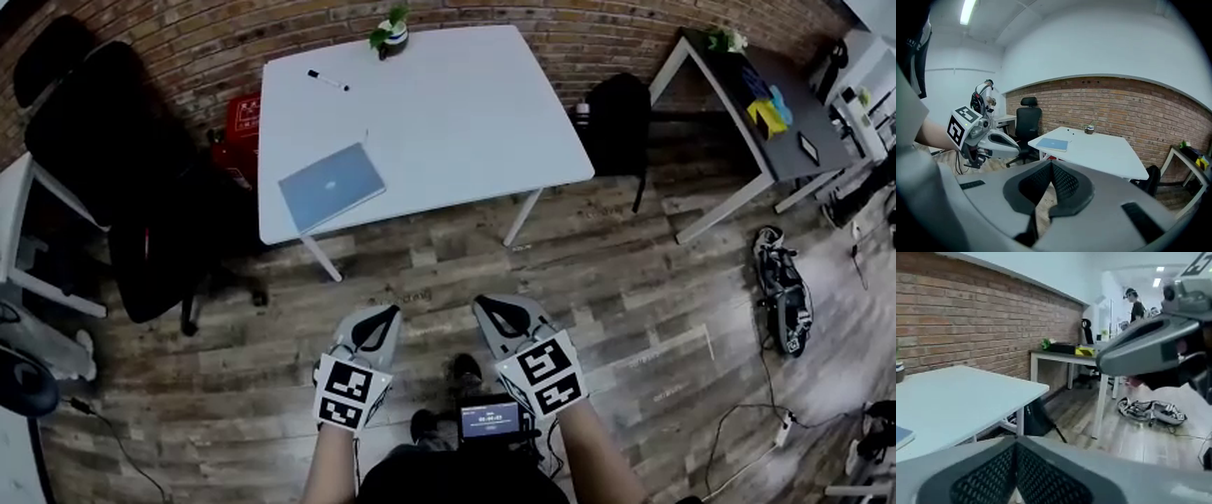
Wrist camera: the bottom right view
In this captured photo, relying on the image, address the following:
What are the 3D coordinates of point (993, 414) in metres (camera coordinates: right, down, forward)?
(-0.160, 0.103, 0.451)

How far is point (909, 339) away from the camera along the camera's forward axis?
717 mm

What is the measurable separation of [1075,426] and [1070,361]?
2.308 feet

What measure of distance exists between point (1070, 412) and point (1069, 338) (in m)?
1.172

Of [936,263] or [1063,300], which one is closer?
[936,263]

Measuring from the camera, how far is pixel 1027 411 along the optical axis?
1.595 metres

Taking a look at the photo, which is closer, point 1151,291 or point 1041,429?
point 1041,429

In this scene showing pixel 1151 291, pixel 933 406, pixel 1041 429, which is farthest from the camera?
pixel 1151 291

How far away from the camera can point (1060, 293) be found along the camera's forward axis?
2114 millimetres

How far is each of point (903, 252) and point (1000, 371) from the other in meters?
1.111

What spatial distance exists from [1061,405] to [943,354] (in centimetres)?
166.4

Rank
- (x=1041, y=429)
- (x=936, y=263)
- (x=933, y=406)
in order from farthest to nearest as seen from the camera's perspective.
(x=1041, y=429), (x=936, y=263), (x=933, y=406)

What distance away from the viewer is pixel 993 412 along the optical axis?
461mm

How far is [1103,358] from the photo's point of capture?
17.7 centimetres

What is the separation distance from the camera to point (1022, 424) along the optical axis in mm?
788

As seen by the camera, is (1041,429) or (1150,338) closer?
(1150,338)

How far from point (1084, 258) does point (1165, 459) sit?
2.960 meters

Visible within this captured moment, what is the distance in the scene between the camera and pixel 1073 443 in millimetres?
1570

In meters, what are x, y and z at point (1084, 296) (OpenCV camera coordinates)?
(0.543, -1.333, 2.710)

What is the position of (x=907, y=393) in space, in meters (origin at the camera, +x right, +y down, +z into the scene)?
(-0.515, 0.072, 0.490)

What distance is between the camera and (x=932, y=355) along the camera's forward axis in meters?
0.860

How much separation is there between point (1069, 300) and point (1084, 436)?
6.289ft

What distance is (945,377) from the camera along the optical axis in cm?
71.3
